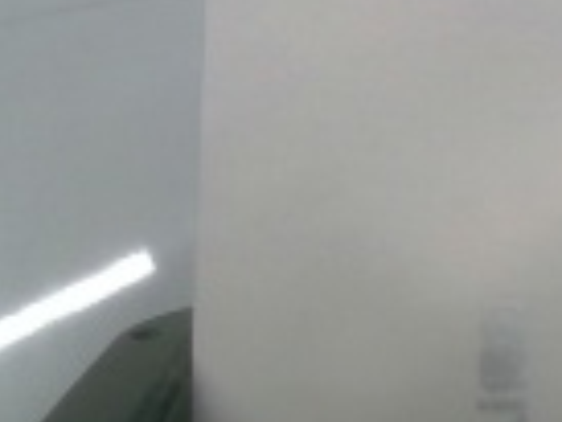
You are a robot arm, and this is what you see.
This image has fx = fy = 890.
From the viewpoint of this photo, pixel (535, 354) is 8.2cm away.
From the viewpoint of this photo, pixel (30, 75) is 18.4cm away.
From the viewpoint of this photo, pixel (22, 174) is 17.8cm away.
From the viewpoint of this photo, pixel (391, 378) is 8.4cm away.
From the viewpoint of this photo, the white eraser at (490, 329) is 8.3cm away.
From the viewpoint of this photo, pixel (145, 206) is 17.9cm away.
